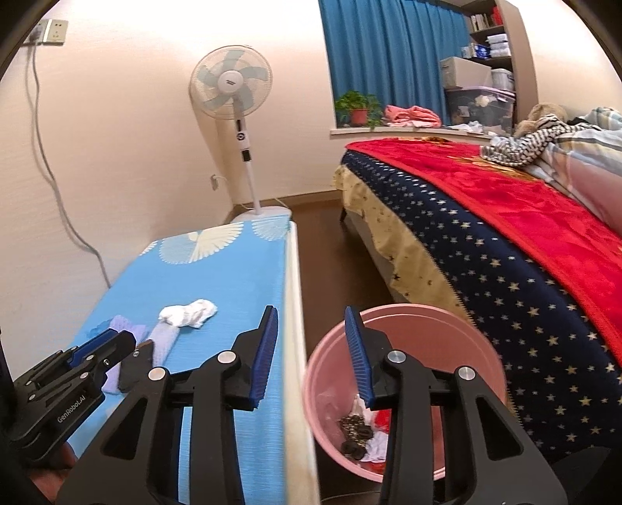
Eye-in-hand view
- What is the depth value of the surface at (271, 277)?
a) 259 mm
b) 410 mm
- b
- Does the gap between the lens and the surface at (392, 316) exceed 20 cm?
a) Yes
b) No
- a
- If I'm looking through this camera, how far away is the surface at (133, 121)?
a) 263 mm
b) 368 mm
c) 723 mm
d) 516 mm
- d
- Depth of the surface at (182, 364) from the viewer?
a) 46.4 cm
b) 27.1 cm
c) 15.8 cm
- b
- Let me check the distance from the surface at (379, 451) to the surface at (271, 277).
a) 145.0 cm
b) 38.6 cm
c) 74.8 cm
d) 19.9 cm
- b
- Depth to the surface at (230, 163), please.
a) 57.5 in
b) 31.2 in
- a
